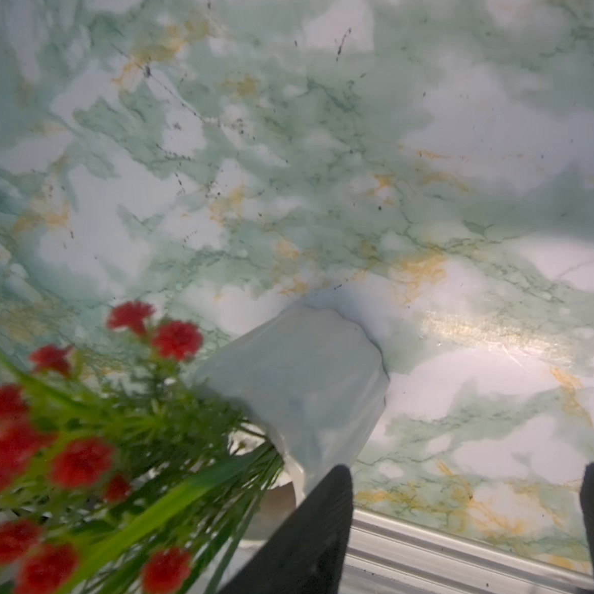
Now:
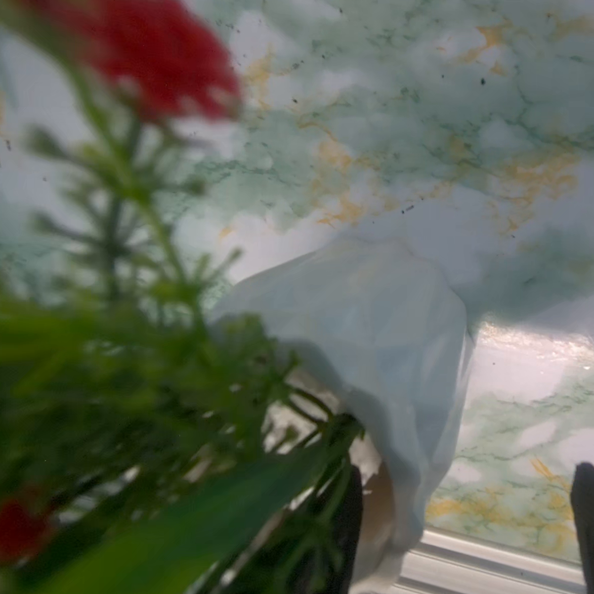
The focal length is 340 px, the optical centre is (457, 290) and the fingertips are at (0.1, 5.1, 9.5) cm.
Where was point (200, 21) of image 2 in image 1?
[197, 164]
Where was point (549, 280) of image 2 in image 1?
[436, 337]
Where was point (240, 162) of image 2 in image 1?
[225, 251]
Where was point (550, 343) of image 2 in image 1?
[440, 380]
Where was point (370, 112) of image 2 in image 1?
[309, 223]
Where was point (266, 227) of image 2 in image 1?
[244, 294]
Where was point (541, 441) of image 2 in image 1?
[442, 449]
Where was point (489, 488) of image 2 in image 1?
[409, 482]
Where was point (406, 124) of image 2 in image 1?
[333, 232]
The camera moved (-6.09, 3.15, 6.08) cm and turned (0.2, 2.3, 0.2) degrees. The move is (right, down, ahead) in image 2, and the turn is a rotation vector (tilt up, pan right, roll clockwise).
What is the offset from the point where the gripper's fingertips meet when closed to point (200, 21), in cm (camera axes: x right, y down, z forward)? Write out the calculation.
Match in image 1: (197, 164)
Lens distortion: small
Corrected for the turn = (197, 164) rotated by (-0.2, -2.3, -0.2) degrees = (175, 162)
Shift in y = 162 - 21 = 141 px
Pixels from centre = 162 - 290 = -128 px
Depth = (focal length * move down - pixels from centre * move ahead) / shift = (340 * 3.15 - (-128) * 6.08) / 141 = (1071 - (-778.24)) / 141 = 1849.24 / 141 = 13.1 cm
Right of the camera ≈ -10.0 cm
Down from the camera ≈ -9.7 cm
From the fingertips = (right, down, depth) - fingertips = (-10.0, -9.7, 13.1) - (0.1, 5.1, 9.5) = (-10.1, -14.8, 3.6) cm
Between the fingers? no
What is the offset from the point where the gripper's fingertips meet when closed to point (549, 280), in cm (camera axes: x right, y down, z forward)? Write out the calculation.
Match in image 1: (436, 337)
Lens distortion: small
Corrected for the turn = (436, 337) rotated by (-0.2, -2.3, -0.2) degrees = (422, 338)
Shift in x = 422 - 549 = -127 px
Pixels from centre = 422 - 457 = -35 px
Depth = (focal length * move right - pixels from centre * move ahead) / shift = (340 * (-6.09) - (-35) * 6.08) / (-127) = (-2070.6 - (-212.8)) / (-127) = -1857.8 / (-127) = 14.6 cm
Right of the camera = (x - centre x) * depth / focal length = (549 - 457) * 14.6 / 340 = 4.0 cm
Down from the camera = (y - centre y) * depth / focal length = (280 - 290) * 14.6 / 340 = -0.4 cm
From the fingertips = (right, down, depth) - fingertips = (4.0, -0.4, 14.6) - (0.1, 5.1, 9.5) = (3.9, -5.5, 5.1) cm
Between the fingers? no
